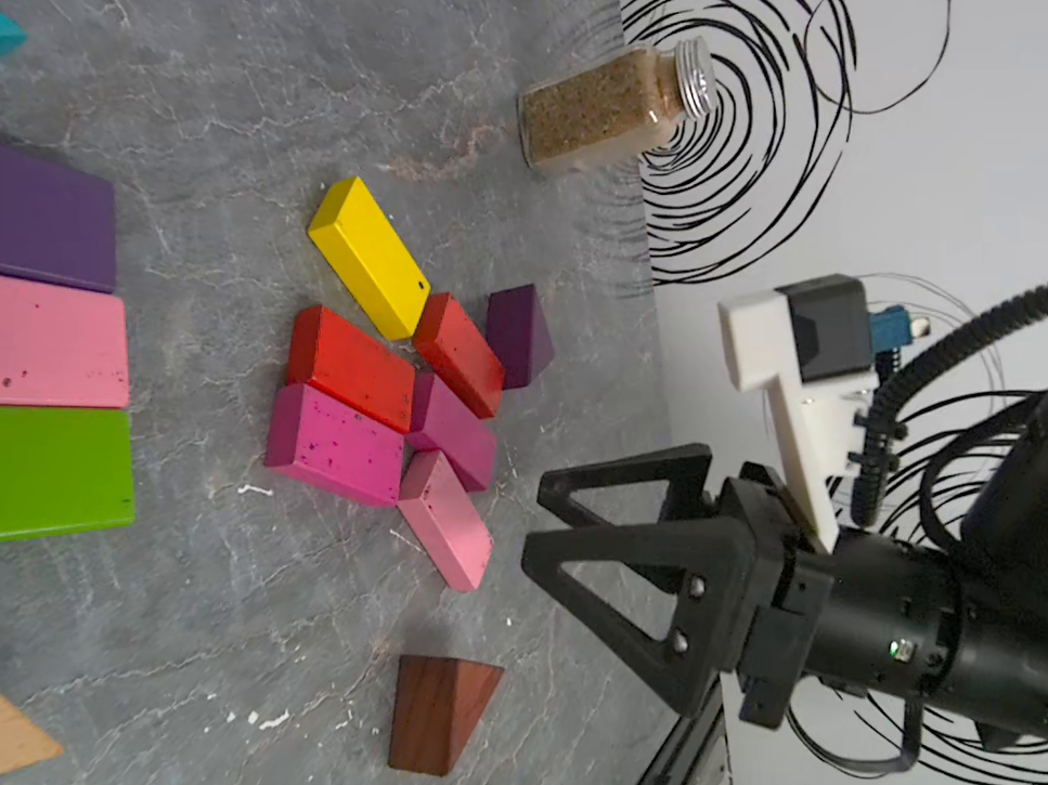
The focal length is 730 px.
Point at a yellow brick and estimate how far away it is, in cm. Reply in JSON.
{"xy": [349, 229], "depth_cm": 28.8}
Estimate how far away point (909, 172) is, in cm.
64.7
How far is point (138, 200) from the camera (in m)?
0.224
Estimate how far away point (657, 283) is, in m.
0.764
